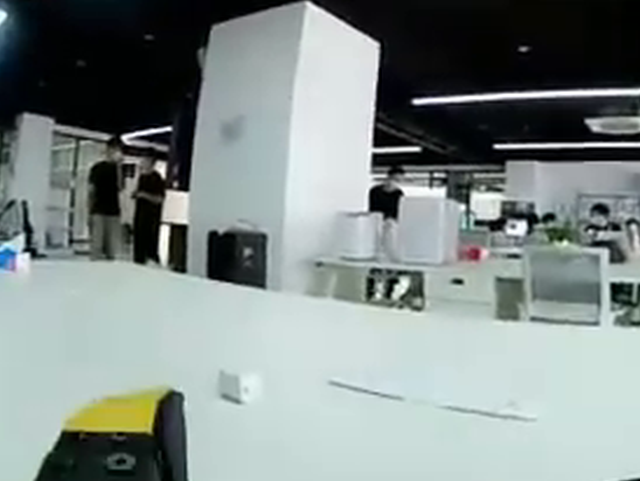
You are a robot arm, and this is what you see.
Relative to the camera, is the point at (x=325, y=129) farther off than the point at (x=430, y=222)?
yes

Relative to the camera, is the point at (x=136, y=477) farther off than the point at (x=522, y=309)?
no

I'd like the distance from the camera to the point at (x=202, y=166). Give it in feet. A rough figure will do.
13

what's the real distance the point at (x=136, y=477) to the point at (x=304, y=120)
Give it in feet. A rough figure will do.
11

